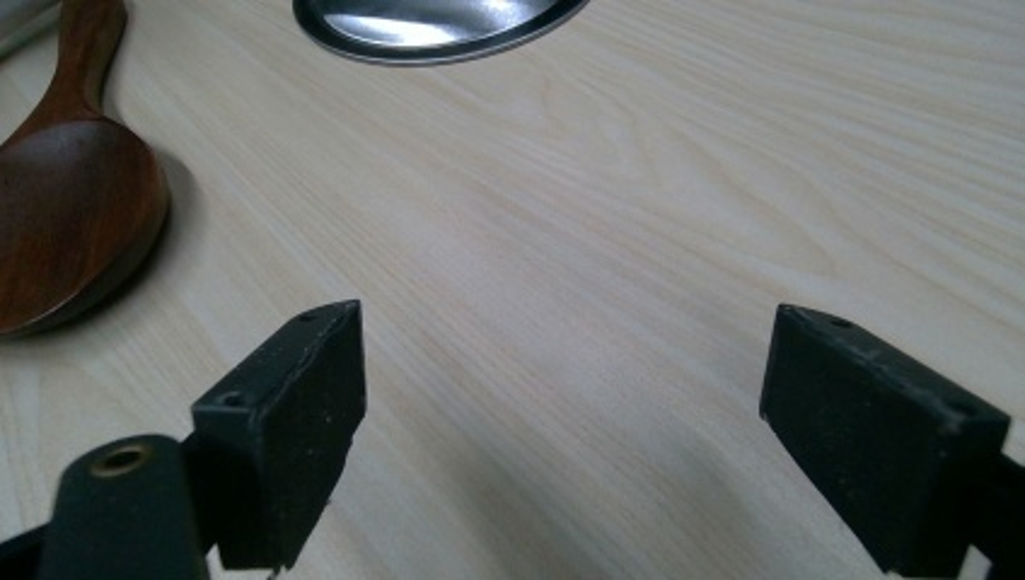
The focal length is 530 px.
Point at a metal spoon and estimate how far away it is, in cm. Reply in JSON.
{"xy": [383, 30], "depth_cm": 22.4}
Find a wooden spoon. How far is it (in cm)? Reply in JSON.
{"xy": [83, 189], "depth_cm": 17.3}
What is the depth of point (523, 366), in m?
0.136
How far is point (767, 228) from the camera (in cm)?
15.4
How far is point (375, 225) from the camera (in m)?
0.167
